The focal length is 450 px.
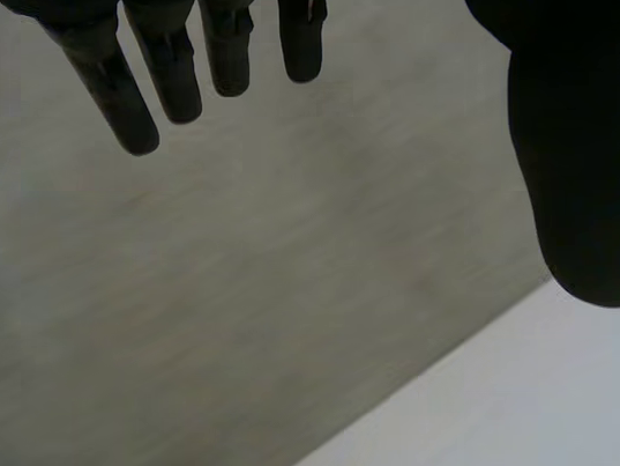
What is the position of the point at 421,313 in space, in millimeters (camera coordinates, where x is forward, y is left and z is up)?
(684, -171, -124)

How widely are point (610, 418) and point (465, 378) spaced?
0.187m

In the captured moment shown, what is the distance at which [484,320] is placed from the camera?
2.300 ft

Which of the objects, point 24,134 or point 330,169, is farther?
point 330,169

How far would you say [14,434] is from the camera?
51.3 centimetres

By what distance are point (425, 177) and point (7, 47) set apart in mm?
572

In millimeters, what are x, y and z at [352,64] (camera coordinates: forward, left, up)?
(677, -63, 249)

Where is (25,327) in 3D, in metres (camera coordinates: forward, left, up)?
(0.525, 0.330, -0.111)

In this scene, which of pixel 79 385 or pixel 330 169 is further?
pixel 330 169

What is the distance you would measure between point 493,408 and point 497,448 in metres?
0.062

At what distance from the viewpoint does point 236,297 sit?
0.601 meters

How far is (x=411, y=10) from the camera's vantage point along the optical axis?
714mm

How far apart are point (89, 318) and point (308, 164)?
1.136 feet

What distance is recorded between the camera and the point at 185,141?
595 millimetres

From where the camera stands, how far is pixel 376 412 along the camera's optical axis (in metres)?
0.601

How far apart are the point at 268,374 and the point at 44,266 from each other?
12.07 inches

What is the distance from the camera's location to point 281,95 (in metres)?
0.640

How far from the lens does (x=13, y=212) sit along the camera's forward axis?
20.87 inches

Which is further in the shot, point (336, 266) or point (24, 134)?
point (336, 266)

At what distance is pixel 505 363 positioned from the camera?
0.552 m

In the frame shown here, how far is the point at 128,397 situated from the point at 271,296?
0.216 metres
